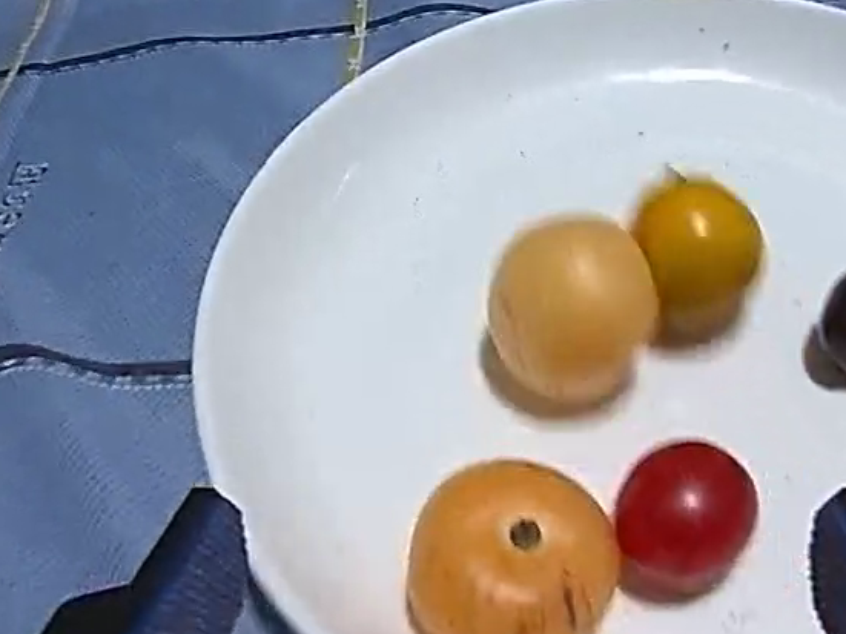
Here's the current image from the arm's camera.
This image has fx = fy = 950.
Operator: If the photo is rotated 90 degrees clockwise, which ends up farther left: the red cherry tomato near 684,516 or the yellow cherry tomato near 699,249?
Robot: the red cherry tomato
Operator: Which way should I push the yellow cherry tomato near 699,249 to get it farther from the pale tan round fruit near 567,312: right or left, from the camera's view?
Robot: right
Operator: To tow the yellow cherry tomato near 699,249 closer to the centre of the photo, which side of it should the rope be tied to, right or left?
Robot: left
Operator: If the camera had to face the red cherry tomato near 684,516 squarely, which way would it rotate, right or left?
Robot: right
